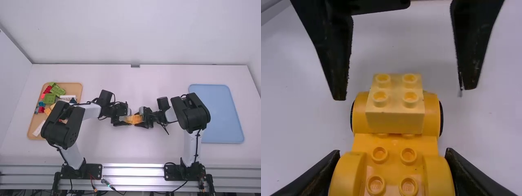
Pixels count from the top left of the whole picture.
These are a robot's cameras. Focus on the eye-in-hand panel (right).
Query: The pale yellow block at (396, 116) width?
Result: 3.1cm
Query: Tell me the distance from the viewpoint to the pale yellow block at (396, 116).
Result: 8.6cm
